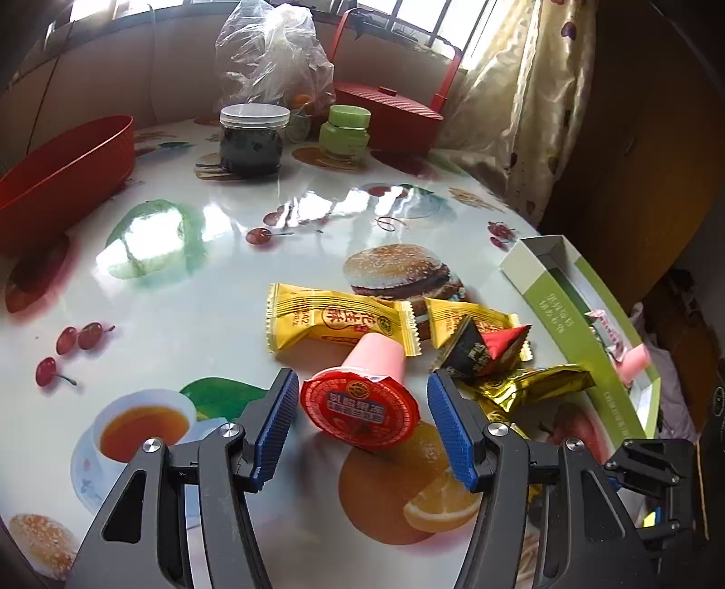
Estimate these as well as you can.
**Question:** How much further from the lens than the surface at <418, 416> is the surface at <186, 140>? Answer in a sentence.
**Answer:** The surface at <186, 140> sits deeper in the scene than the surface at <418, 416>, by 16.2 cm.

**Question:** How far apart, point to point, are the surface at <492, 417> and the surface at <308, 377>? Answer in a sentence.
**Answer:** The direct distance between the surface at <492, 417> and the surface at <308, 377> works out to 9.6 cm.

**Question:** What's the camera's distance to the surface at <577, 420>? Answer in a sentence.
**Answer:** Seen from the camera, the surface at <577, 420> lies at a depth of 15.5 cm.

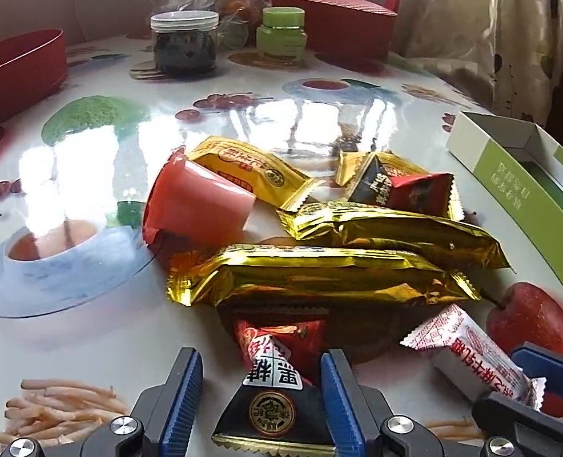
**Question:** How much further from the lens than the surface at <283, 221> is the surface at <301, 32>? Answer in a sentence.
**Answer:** The surface at <301, 32> sits deeper in the scene than the surface at <283, 221>, by 19.9 cm.

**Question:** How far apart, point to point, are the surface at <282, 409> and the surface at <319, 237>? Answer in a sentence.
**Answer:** The direct distance between the surface at <282, 409> and the surface at <319, 237> works out to 7.8 cm.

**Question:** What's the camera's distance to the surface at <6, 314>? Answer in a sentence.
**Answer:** Seen from the camera, the surface at <6, 314> lies at a depth of 11.8 cm.

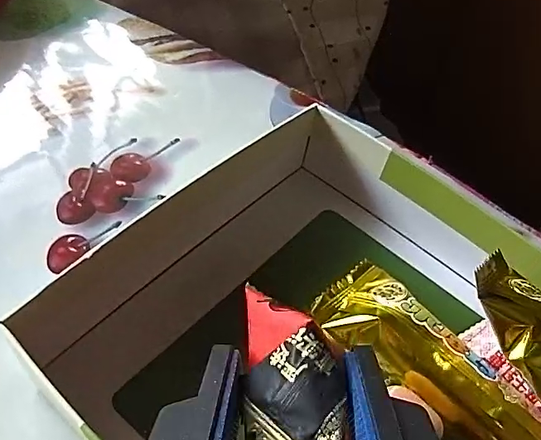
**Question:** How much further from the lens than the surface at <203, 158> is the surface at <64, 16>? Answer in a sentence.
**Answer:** The surface at <64, 16> sits deeper in the scene than the surface at <203, 158>, by 7.8 cm.

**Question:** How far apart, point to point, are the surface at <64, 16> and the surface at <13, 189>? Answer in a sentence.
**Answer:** The direct distance between the surface at <64, 16> and the surface at <13, 189> works out to 16.4 cm.

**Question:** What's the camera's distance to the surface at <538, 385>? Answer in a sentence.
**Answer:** Seen from the camera, the surface at <538, 385> lies at a depth of 12.2 cm.

